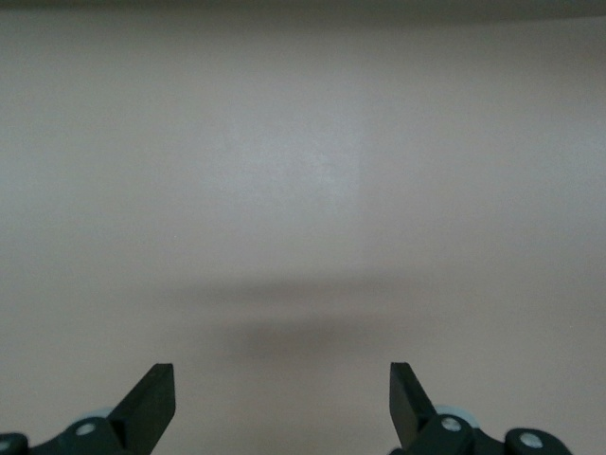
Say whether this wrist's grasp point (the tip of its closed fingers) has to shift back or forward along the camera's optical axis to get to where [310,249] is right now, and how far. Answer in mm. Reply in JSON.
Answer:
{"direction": "forward", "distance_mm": 373}

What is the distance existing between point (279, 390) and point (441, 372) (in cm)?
24.5

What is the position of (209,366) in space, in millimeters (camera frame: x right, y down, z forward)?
(-142, 199, 541)

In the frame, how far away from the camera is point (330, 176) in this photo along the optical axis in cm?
53.3

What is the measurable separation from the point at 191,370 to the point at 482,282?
0.451m

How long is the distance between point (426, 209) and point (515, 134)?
17.2 cm

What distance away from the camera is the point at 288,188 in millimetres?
532

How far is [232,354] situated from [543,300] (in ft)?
1.553

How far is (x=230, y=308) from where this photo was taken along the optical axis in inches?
21.18

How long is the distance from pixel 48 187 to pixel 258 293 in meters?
0.338

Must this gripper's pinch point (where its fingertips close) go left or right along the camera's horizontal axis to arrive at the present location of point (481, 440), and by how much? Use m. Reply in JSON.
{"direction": "right", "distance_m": 0.060}

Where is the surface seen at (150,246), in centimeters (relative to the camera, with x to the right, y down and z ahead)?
(-22.6, 2.2, 53.0)

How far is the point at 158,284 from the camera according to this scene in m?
0.533

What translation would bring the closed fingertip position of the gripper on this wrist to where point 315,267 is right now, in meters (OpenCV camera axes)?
(0.025, -0.009, 0.374)

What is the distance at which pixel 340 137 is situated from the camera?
530 mm

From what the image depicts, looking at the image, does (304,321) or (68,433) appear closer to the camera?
(68,433)

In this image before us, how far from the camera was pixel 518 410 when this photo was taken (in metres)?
0.557

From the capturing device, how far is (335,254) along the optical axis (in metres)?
0.538

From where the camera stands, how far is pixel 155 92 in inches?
20.48

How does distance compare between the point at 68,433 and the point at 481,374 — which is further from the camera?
the point at 481,374

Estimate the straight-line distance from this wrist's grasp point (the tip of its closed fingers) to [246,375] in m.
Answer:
0.415

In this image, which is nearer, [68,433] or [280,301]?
[68,433]

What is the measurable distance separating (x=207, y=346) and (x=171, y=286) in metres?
0.103

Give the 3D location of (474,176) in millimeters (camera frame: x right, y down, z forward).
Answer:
(249, -81, 538)

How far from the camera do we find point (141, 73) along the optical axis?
0.518 metres
